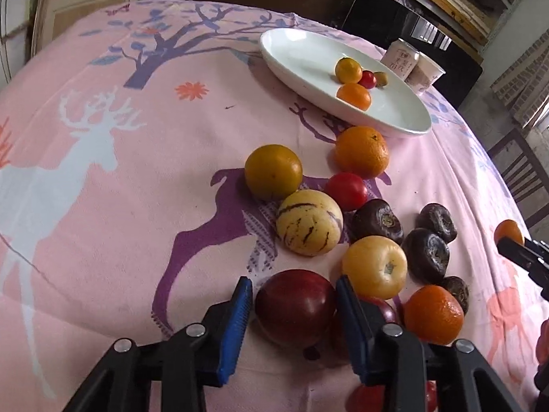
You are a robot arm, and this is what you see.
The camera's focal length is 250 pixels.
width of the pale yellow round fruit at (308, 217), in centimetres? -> I'd estimate 3.9 cm.
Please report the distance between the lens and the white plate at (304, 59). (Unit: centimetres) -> The white plate at (304, 59) sits about 30.6 cm away.
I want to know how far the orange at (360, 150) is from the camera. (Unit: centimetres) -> The depth is 18.3 cm.
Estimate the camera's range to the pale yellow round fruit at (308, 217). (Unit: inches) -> It's roughly 5.4 in from the lens.
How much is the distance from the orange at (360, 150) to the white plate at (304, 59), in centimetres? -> ~22.2 cm
